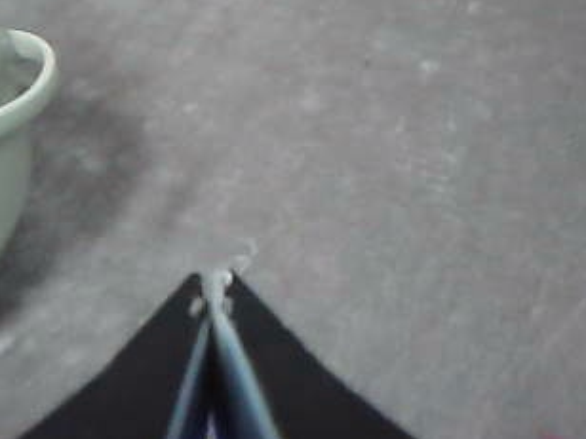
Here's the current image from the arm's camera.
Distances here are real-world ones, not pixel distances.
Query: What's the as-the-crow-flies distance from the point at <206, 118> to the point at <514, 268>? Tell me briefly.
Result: That's roughly 19.7 cm.
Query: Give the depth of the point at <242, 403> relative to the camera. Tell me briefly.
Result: The camera is 9.9 cm from the point at <242, 403>.
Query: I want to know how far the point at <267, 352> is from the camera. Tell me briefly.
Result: Roughly 10.4 cm from the viewpoint.
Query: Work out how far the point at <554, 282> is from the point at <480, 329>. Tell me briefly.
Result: Looks like 5.0 cm.
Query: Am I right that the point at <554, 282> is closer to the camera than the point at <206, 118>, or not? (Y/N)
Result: Y
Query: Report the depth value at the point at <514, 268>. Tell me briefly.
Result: Looks like 43.7 cm.
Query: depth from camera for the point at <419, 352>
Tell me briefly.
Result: Depth: 39.9 cm.
